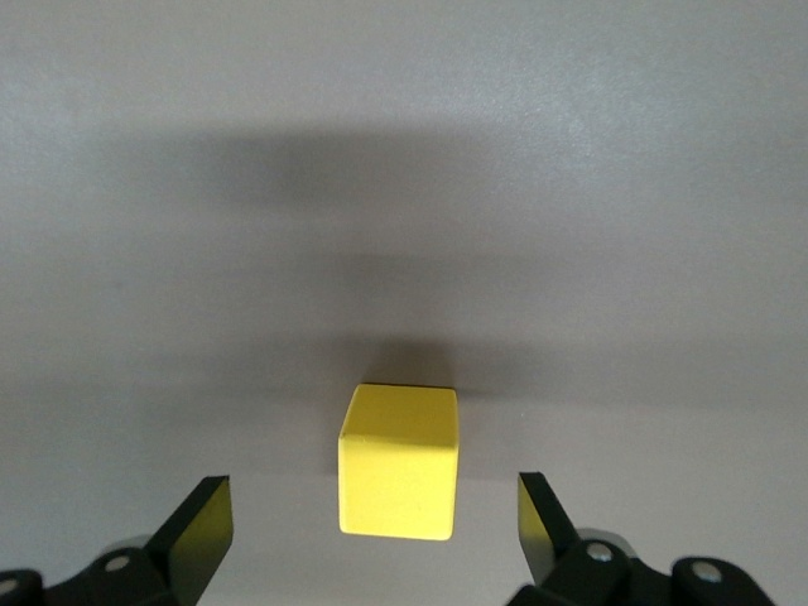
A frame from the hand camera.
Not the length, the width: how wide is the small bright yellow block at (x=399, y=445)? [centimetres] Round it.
5

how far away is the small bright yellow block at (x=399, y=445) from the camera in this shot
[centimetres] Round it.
20

